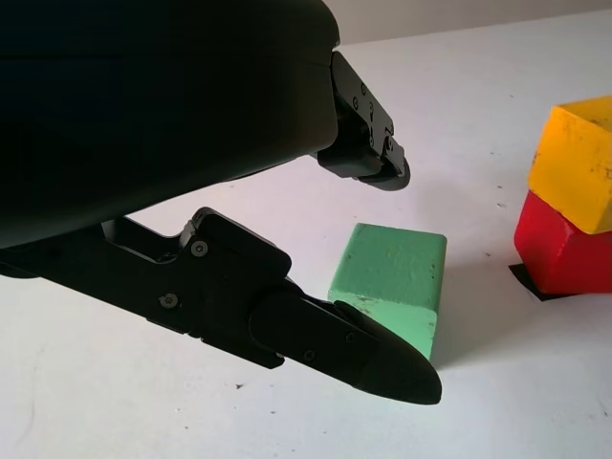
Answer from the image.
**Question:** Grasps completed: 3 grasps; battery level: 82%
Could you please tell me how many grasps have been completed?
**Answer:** 3 grasps

**Question:** From where this photo was taken, how far away is the spot at pixel (129,431)? [centimetres] Roughly is fine. Format: JSON
**Answer:** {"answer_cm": 17}

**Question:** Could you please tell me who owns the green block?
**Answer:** Can't tell from the photo

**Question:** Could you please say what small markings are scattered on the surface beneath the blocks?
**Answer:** Small dark specks

**Question:** What's the depth of the green block at (391,290) in this frame? [centimetres] Roughly is fine. Format: JSON
**Answer:** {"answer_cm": 16}

**Question:** Check which of the spot at pixel (525,140) and the spot at pixel (550,404) is farther from the camera. Format: JSON
**Answer:** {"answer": "spot at pixel (525,140)"}

**Question:** Measure the green block at (391,290) to the spot at pixel (262,425), straight line. [centimetres] Roughly is fine. Format: JSON
**Answer:** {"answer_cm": 8}

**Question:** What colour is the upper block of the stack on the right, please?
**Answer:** Yellow

